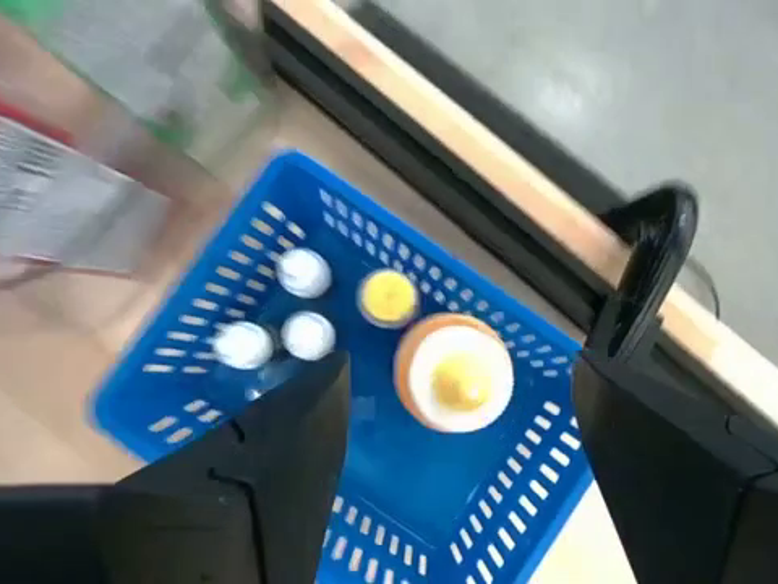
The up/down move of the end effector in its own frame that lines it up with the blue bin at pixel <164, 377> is 0.04 m down.
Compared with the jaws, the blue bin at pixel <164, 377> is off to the left.
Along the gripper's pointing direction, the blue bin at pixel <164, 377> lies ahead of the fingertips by 0.08 m.
